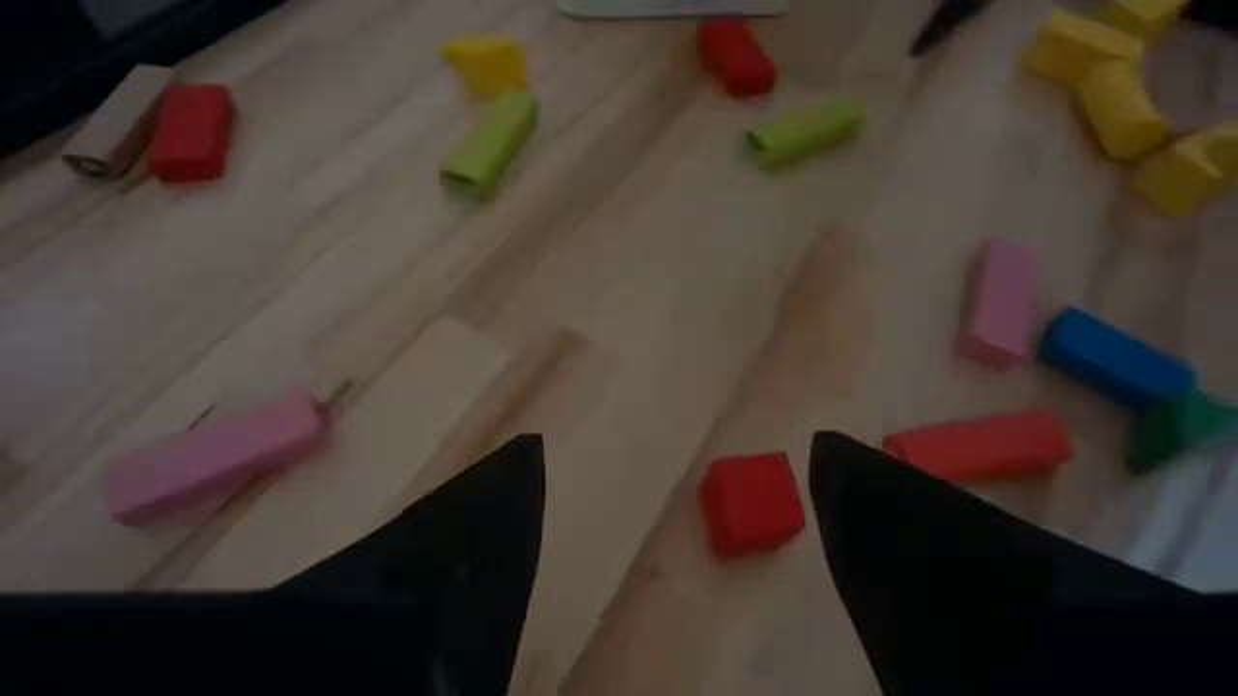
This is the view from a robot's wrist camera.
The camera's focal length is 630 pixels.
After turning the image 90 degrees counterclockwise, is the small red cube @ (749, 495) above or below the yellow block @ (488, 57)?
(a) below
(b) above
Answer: b
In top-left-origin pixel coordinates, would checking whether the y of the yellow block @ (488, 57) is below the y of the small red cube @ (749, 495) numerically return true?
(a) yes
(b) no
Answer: a
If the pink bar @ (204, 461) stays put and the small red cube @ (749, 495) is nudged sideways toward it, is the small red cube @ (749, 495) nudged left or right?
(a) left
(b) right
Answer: a
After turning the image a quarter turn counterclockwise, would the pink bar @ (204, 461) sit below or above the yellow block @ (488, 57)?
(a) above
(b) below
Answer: b
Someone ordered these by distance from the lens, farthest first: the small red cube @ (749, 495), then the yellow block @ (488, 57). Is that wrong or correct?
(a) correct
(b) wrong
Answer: b
